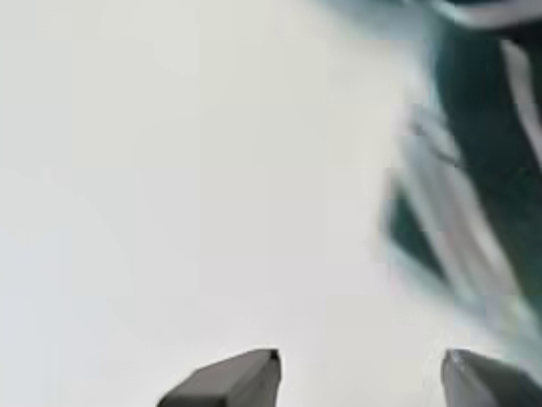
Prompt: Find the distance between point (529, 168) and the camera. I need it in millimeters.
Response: 109 mm

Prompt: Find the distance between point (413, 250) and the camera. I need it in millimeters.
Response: 111 mm

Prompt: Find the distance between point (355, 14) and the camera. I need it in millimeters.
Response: 143 mm

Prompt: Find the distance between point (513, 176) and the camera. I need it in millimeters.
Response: 110 mm

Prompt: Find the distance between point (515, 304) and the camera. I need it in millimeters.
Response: 102 mm

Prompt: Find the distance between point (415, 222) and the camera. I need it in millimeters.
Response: 112 mm

